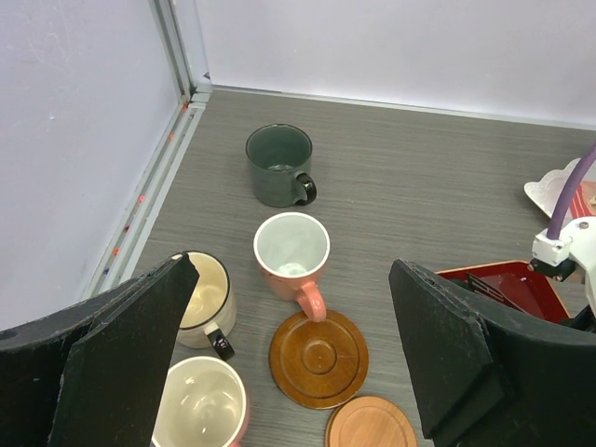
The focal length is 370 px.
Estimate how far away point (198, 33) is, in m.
0.640
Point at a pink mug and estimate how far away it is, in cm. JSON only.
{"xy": [292, 244], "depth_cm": 44.6}
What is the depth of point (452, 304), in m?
0.096
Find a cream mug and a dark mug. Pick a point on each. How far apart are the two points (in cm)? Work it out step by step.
Cream mug: pixel (208, 321), depth ≈ 35.8 cm
Dark mug: pixel (277, 148), depth ≈ 53.7 cm
Gap in the image plane ≈ 21.5 cm
Depth gap = 53.7 − 35.8 = 17.9 cm
Total distance = √(gap in the image plane² + depth gap²) = √(21.5² + 17.9²) = 28.0 cm
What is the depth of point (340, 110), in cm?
66.4
